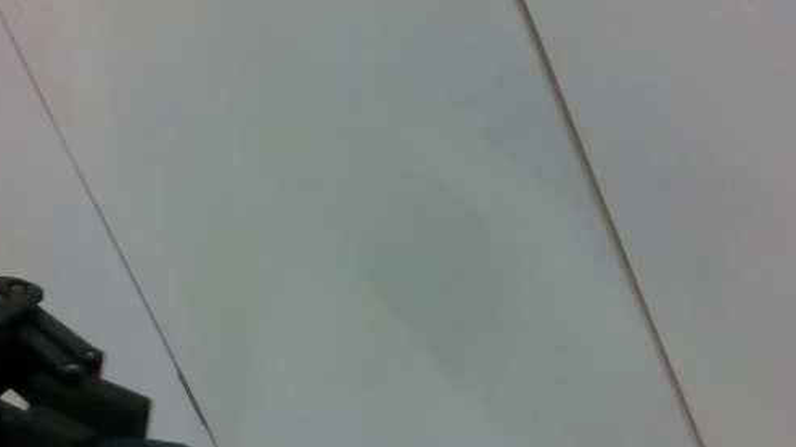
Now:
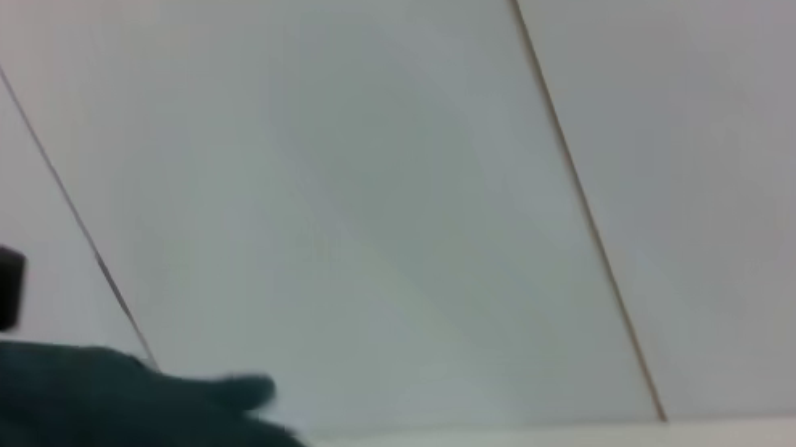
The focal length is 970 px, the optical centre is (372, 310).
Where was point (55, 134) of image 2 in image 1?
[141, 253]
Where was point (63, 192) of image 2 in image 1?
[146, 306]
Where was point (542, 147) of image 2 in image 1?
[610, 270]
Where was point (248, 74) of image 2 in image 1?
[325, 200]
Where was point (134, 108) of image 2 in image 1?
[216, 230]
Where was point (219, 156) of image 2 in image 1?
[296, 275]
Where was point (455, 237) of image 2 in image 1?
[525, 353]
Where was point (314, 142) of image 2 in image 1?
[387, 262]
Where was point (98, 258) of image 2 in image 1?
[178, 368]
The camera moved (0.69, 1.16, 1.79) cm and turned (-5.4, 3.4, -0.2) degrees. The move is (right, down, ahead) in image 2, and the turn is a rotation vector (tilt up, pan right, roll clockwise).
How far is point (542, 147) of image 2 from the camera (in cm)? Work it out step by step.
Same point in image 1: (610, 270)
Lens distortion: small
Without the rotation = (610, 270) rotated by (5.4, -3.4, 0.2) degrees = (552, 180)
Shift in y = 180 - 147 = 33 px
Pixels from centre = 180 - 310 = -130 px
Depth = (focal length * move down - pixels from centre * move ahead) / shift = (970 * 1.16 - (-130) * 1.79) / 33 = (1125.2 - (-232.7)) / 33 = 1357.9 / 33 = 41.1 cm
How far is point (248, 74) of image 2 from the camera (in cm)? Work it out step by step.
Same point in image 1: (325, 200)
Lens distortion: small
Without the rotation = (325, 200) rotated by (5.4, -3.4, 0.2) degrees = (266, 105)
Shift in y = 105 - 74 = 31 px
Pixels from centre = 105 - 310 = -205 px
Depth = (focal length * move down - pixels from centre * move ahead) / shift = (970 * 1.16 - (-205) * 1.79) / 31 = (1125.2 - (-366.95)) / 31 = 1492.15 / 31 = 48.1 cm
